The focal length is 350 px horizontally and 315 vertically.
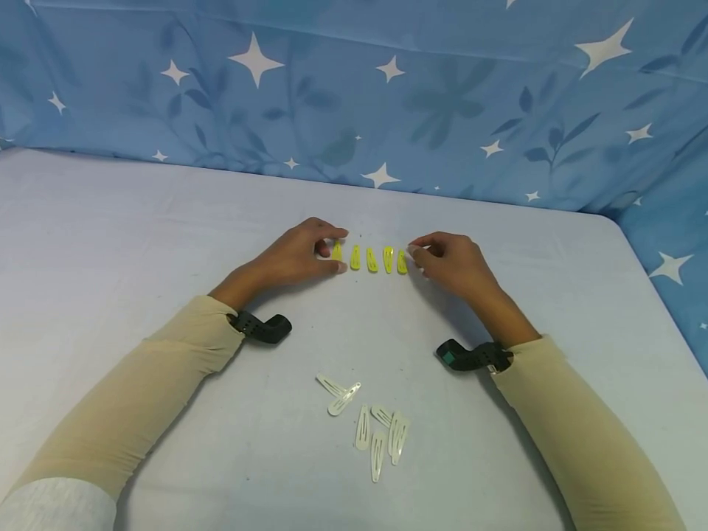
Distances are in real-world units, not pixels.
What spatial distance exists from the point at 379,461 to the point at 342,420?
0.171 ft

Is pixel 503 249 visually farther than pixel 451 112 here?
Yes

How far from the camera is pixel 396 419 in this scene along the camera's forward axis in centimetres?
36.1

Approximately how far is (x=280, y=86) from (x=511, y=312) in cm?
39.7

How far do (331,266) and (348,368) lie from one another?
0.450 feet

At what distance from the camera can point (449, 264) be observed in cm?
41.5

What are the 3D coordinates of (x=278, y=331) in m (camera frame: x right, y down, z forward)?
(-0.084, 0.082, 0.379)

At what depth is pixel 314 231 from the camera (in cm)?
43.0

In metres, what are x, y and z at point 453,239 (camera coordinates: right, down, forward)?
(0.120, -0.035, 0.436)

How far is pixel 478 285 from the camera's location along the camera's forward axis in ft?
1.293

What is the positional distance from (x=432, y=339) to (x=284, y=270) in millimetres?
200

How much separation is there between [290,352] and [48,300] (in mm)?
279

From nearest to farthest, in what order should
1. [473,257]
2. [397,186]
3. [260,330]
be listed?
[260,330], [473,257], [397,186]

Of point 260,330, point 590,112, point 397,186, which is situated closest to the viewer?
point 260,330

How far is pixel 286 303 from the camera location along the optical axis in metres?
0.423

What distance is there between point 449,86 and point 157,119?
1.289ft

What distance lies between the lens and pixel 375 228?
1.736 feet

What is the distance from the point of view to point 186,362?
31.0cm

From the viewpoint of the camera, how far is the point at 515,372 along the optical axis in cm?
34.9

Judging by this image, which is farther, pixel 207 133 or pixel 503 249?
pixel 503 249

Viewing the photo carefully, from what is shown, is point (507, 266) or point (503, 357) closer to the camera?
point (503, 357)

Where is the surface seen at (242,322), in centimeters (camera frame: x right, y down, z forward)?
(-11.8, 6.7, 35.7)

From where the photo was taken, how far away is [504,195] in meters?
0.587
